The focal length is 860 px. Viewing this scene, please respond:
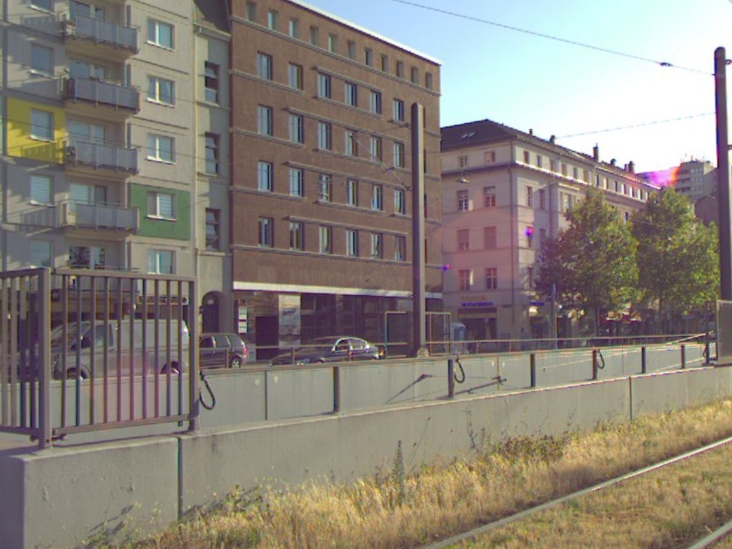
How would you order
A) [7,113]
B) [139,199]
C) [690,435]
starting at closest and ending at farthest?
[690,435] < [7,113] < [139,199]

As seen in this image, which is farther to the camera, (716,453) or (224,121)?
(224,121)

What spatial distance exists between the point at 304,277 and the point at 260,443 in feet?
146

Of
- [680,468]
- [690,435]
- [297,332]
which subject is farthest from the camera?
[297,332]

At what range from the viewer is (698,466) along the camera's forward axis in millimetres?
8751

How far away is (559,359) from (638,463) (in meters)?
21.8

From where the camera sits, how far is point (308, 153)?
172ft

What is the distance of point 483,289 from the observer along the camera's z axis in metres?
74.4

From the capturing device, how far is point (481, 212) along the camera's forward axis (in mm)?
74898

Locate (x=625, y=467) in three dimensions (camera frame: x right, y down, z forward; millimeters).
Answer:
(2838, 2022, 9377)

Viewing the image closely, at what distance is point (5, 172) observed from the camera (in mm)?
36913

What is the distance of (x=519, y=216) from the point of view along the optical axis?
7364 centimetres

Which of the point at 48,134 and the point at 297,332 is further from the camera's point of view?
the point at 297,332

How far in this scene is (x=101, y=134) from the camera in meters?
41.6

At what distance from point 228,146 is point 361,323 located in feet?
54.1

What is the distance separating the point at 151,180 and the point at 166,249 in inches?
171

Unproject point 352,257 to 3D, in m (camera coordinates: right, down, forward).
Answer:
(-0.81, -1.07, 55.40)

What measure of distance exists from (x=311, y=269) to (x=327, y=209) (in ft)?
13.3

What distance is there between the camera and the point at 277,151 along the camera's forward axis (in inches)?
1974

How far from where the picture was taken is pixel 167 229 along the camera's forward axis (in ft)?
143

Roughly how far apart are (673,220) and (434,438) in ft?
246

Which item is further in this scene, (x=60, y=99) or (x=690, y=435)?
(x=60, y=99)

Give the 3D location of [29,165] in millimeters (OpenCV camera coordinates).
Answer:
(-14862, -4611, 37822)
